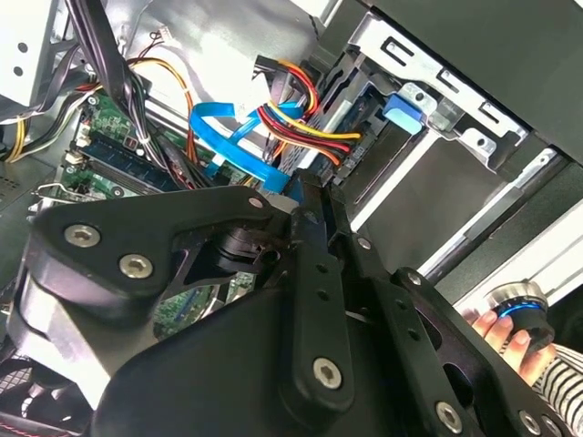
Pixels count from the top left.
how far away is the spot at (342, 350) from the camera in this shot
A: 0.069 meters
B: 0.049 meters
A: 0.069 meters

If I'm looking through this camera, how far away is the spot at (538, 422)?
A: 0.078 meters
B: 0.243 meters
C: 0.138 meters
D: 0.428 meters
A: 0.078 meters

How far away from the viewer does the spot at (365, 162) sit?
A: 0.169 meters
B: 0.116 meters
A: 0.169 meters

Depth-wise, the spot at (117, 54) or the spot at (131, 242): which comes first?
A: the spot at (131, 242)
B: the spot at (117, 54)
A: the spot at (131, 242)

Report the depth value at the spot at (444, 95).
A: 0.147 meters
B: 0.311 meters
C: 0.033 meters
D: 0.070 meters
A: 0.147 meters

Could you check if the spot at (455, 175) is closer to the camera than 0.28 meters?
A: No
B: Yes
B: Yes

